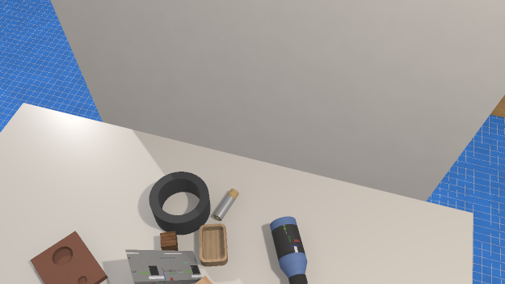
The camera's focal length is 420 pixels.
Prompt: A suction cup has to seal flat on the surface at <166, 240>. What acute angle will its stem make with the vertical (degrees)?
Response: 0

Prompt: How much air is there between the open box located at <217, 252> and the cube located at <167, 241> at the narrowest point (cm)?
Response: 4.0

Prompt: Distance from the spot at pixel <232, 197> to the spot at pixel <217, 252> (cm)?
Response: 10.7

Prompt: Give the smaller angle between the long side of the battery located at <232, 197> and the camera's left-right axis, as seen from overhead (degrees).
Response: 61

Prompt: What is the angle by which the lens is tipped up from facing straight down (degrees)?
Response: 38

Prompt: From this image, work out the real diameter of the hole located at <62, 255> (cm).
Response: 3.5

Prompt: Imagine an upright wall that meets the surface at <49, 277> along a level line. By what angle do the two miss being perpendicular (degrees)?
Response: 0

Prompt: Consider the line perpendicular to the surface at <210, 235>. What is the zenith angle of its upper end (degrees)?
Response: 0

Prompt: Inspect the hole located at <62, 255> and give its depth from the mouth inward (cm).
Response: 1.0

